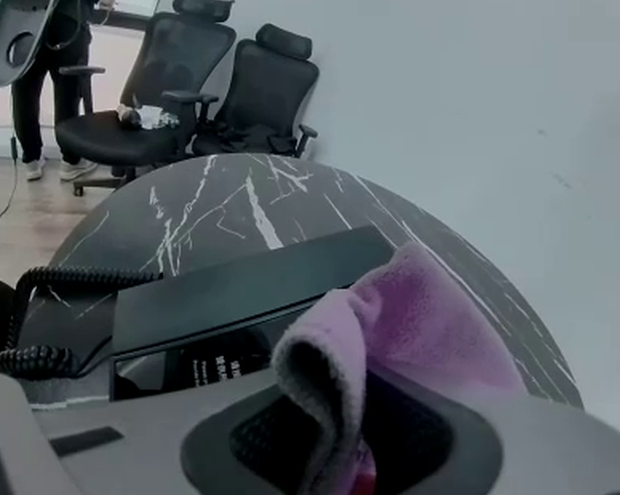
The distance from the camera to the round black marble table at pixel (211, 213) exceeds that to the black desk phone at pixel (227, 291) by 5 inches.
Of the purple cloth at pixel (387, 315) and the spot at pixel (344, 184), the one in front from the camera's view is the purple cloth at pixel (387, 315).
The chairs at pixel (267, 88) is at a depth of 51 inches.
